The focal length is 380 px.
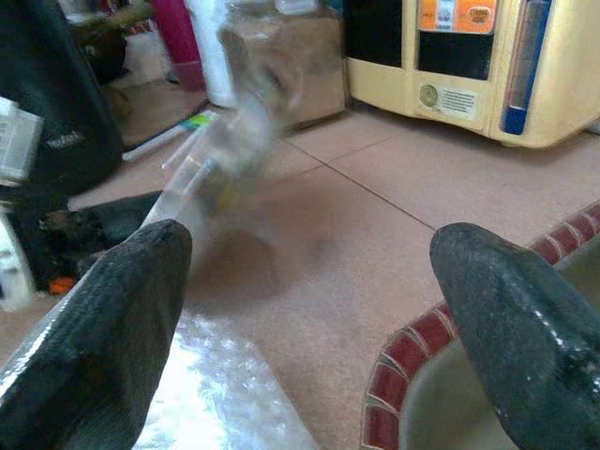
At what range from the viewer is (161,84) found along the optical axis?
728mm

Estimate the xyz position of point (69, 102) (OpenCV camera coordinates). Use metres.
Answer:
(-0.213, -0.111, 0.353)

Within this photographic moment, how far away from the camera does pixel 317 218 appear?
285mm

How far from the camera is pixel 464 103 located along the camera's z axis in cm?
31.2

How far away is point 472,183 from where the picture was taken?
298 millimetres

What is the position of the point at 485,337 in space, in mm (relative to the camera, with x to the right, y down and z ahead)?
(38, 24, 76)

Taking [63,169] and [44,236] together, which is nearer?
[44,236]

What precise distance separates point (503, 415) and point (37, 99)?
0.402 meters

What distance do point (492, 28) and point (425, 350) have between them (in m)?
0.232

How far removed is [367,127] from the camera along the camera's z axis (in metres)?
0.411

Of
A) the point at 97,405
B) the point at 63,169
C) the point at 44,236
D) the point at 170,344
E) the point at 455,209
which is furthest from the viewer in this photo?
the point at 63,169

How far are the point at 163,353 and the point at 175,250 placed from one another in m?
0.024

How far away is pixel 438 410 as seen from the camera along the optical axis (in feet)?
0.651

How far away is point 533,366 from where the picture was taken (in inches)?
2.44

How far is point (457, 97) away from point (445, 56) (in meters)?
0.034

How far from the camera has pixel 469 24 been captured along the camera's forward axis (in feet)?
0.925

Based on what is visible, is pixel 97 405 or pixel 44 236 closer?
pixel 97 405

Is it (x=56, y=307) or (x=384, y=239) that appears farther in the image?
(x=384, y=239)

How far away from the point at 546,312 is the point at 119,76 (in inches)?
25.22

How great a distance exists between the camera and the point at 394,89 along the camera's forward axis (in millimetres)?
373

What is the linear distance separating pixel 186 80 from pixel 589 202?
58.5 centimetres

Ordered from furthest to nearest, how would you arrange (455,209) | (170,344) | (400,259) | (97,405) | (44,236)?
(455,209) → (400,259) → (44,236) → (170,344) → (97,405)

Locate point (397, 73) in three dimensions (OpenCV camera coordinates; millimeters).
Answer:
(96, -142, 361)
